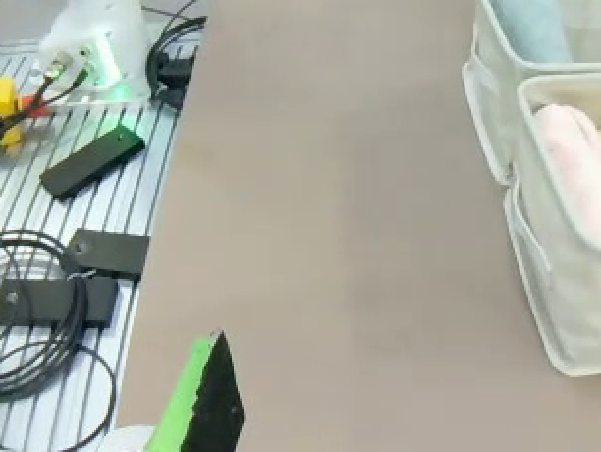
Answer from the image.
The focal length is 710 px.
- What distance separates the surface at (97, 12) from the surface at (493, 101) in centimeters?
- About 64.3 centimeters.
- does the surface at (203, 111) sit further than 200 centimeters away from the lens
- No
- Please tell me whether the surface at (77, 73) or the surface at (499, 260) is farther from the camera.
- That would be the surface at (77, 73).
- I'd like to know which is nearer the camera: the surface at (519, 362) or the surface at (4, 262).
- The surface at (519, 362) is in front.
- Is the surface at (97, 12) located more distant from the camera compared to the surface at (493, 101)?
- Yes
